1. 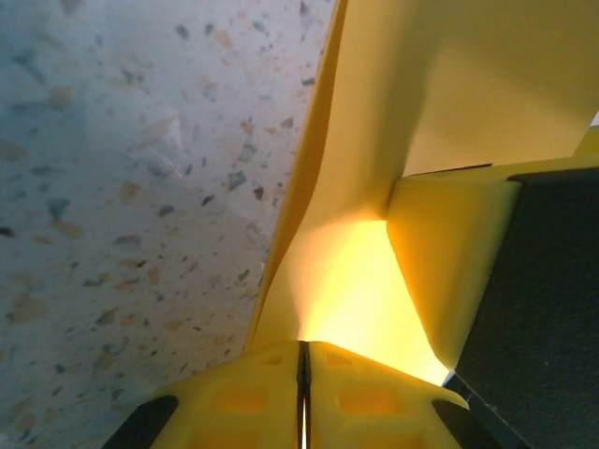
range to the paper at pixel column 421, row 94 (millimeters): 78
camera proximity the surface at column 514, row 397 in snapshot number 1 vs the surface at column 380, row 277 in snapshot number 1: surface at column 514, row 397 in snapshot number 1
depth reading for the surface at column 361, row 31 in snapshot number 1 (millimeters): 59
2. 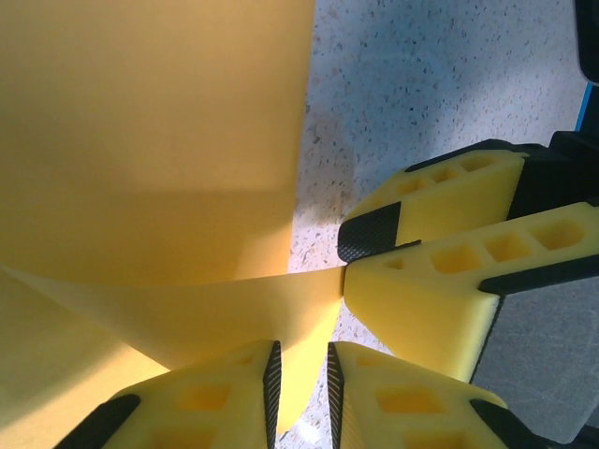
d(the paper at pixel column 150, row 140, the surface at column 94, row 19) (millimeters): 26
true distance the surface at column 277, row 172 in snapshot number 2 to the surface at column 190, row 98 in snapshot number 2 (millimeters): 37
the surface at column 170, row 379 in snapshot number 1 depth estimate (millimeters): 67
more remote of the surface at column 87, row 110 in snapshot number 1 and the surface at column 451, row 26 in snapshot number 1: surface at column 451, row 26 in snapshot number 1
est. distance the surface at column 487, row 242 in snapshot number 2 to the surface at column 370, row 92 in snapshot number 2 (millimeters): 75
